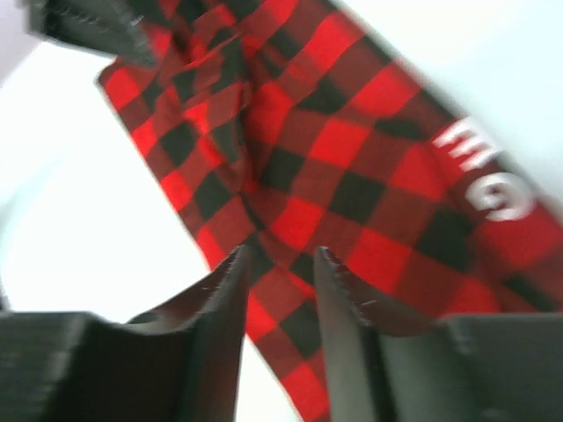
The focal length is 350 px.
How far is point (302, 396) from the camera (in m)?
0.277
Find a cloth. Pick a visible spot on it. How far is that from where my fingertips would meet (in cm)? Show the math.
Where the fingertips would meet: pixel (281, 246), depth ≈ 14.9 cm
Cloth: pixel (290, 138), depth ≈ 32.0 cm
Forward = object depth − fingertip depth = 32.0 − 14.9 = 17.1 cm
Right of the fingertips ≈ 0.7 cm
Down from the fingertips ≈ -8.1 cm
Distance = √(forward² + right² + down²) = √(17.1² + 0.7² + (-8.1)²) = 18.9 cm
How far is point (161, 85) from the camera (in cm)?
38.7
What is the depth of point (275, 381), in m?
0.300
